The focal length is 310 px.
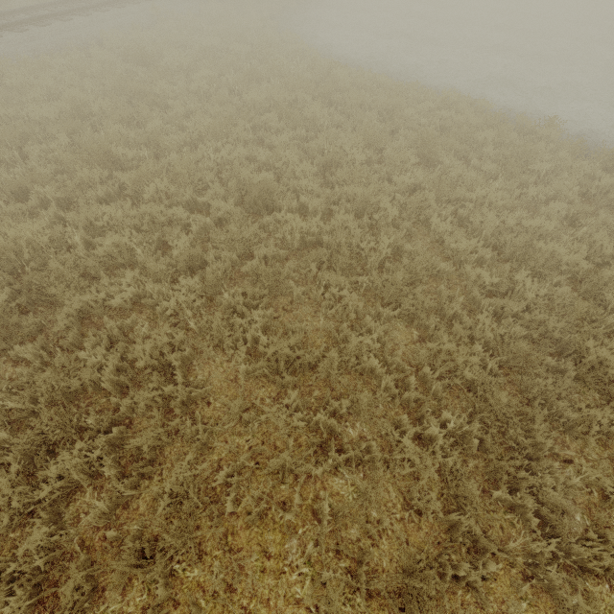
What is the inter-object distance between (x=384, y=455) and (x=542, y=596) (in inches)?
73.8

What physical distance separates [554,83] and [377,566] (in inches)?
692

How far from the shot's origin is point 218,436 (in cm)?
370

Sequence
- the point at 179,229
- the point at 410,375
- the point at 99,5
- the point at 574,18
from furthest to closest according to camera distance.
the point at 574,18 > the point at 99,5 > the point at 179,229 > the point at 410,375

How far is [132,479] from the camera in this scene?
126 inches

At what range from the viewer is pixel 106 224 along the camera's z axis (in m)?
5.48

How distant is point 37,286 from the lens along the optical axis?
445 centimetres

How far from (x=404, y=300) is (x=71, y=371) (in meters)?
4.65

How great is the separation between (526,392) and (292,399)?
3.11 m

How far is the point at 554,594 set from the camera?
2.95m

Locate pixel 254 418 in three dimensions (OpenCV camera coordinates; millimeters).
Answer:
(-637, 1361, 3738)

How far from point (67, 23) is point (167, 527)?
17.7m

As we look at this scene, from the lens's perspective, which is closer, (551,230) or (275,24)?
(551,230)

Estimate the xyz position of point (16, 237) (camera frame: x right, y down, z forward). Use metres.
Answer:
(-4.59, -1.10, 4.85)

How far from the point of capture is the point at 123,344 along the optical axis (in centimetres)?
400

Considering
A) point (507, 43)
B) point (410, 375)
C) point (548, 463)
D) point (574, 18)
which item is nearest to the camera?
point (548, 463)

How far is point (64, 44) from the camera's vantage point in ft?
36.1

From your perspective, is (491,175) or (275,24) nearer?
(491,175)

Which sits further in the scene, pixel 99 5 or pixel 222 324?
pixel 99 5

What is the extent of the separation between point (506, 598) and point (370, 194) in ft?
19.4

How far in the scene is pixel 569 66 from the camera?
13945 mm

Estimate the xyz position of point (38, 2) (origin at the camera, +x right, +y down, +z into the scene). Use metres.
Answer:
(-13.03, -14.80, 14.91)

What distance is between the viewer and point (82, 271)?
4504 millimetres
